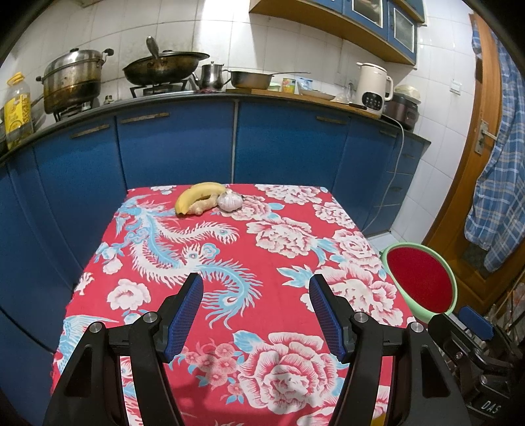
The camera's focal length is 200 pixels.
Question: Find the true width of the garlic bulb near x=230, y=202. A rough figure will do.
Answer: 51 millimeters

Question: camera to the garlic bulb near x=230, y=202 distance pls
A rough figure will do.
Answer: 424 millimeters

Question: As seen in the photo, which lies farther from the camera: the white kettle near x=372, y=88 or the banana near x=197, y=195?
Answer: the white kettle

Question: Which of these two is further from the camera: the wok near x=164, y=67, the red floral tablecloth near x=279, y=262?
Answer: the wok

